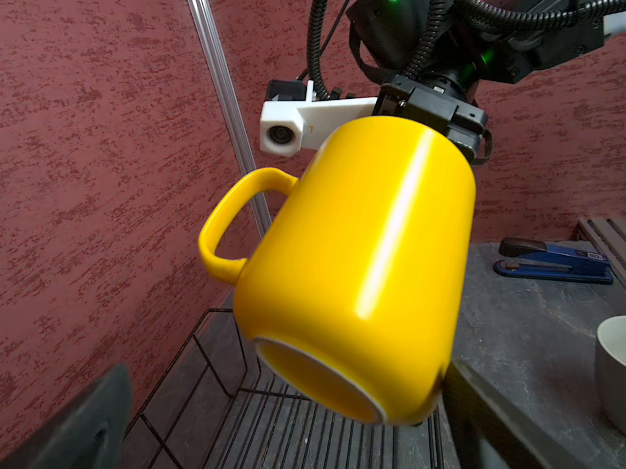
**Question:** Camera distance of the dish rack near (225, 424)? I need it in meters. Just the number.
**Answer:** 0.464

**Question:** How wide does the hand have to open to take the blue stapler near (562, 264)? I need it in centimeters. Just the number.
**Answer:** 5.5

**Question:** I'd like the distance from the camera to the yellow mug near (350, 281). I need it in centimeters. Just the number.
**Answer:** 9.4

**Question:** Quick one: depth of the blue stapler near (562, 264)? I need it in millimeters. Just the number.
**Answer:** 528

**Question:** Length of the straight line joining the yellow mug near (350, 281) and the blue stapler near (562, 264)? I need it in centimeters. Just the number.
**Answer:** 62.6

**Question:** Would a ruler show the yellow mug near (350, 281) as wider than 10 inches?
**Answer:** no

